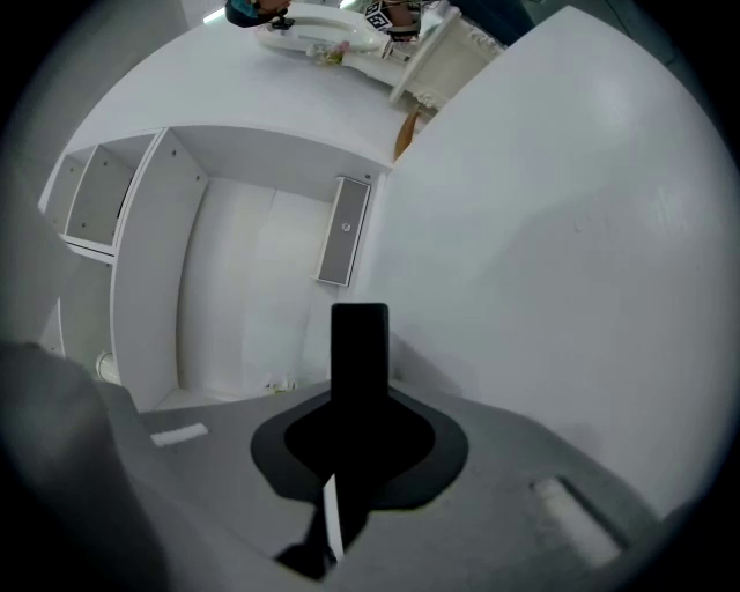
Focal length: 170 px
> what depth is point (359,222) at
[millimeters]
Depth: 364 millimeters.
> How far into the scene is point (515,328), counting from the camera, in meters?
It's roughly 0.078 meters from the lens.
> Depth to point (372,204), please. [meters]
Somewhere near 0.331 meters.
